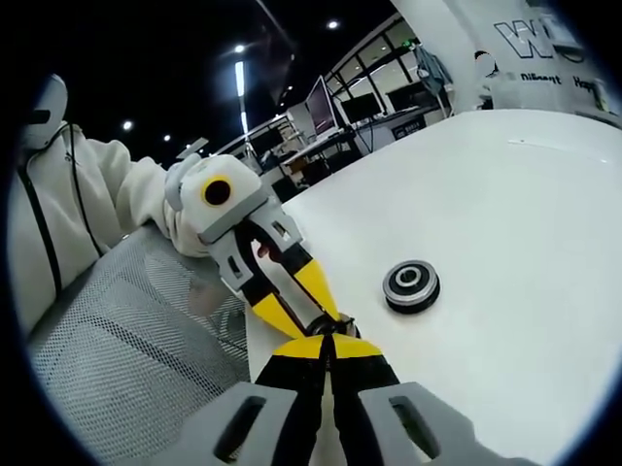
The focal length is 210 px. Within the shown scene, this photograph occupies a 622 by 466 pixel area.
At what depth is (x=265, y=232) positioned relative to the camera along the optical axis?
0.18 metres

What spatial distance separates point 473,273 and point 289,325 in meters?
0.15

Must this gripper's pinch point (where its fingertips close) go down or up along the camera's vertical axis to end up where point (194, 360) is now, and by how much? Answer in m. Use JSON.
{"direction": "down", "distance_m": 0.060}

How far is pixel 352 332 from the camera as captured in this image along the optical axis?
0.423ft

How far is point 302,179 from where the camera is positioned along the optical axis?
157.73 inches

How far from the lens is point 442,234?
184mm

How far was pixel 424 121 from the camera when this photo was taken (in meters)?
1.84

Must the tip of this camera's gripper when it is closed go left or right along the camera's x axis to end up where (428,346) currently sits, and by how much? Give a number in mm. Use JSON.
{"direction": "right", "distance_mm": 66}

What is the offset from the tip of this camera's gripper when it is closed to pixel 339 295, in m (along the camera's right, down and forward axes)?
(0.015, -0.008, 0.065)

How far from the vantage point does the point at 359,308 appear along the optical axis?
0.543ft

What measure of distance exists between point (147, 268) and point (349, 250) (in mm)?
256

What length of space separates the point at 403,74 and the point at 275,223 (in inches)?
155.05

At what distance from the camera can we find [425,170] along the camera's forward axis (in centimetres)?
33.4

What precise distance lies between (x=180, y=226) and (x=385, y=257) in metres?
0.26

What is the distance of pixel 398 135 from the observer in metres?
1.89

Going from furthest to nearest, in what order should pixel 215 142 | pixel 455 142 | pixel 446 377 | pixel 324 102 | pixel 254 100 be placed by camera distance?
pixel 215 142, pixel 254 100, pixel 324 102, pixel 455 142, pixel 446 377

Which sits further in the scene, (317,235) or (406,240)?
(317,235)

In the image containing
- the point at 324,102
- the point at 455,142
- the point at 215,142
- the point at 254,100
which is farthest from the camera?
the point at 215,142

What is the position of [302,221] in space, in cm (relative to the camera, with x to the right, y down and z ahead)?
(-3.4, -3.5, 41.0)

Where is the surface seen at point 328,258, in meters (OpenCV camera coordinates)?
(0.011, 0.024, 0.252)

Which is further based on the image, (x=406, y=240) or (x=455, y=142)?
(x=455, y=142)

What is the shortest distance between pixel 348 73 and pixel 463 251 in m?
5.14

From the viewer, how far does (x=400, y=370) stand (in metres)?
0.10

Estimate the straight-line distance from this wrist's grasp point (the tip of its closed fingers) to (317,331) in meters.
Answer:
0.01

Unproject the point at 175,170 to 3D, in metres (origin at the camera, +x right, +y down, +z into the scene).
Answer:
(-0.137, -0.066, 0.153)

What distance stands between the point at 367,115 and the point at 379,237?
9.306 ft

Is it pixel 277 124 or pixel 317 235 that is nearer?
pixel 317 235
